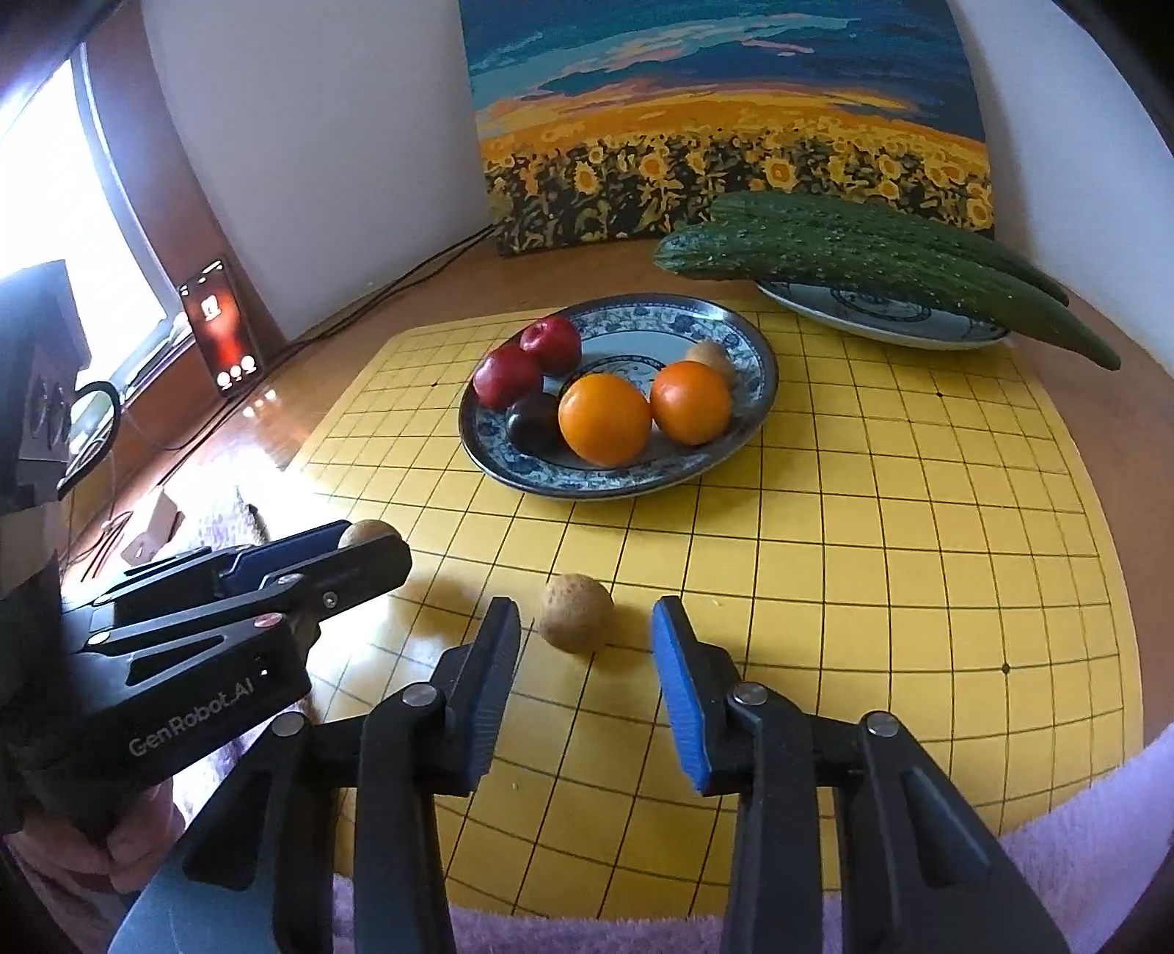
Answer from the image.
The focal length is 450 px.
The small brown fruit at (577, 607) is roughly 2 centimeters across.
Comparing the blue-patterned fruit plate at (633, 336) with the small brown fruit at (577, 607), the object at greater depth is the blue-patterned fruit plate.
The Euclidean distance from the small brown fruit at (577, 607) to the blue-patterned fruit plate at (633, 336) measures 16 centimeters.
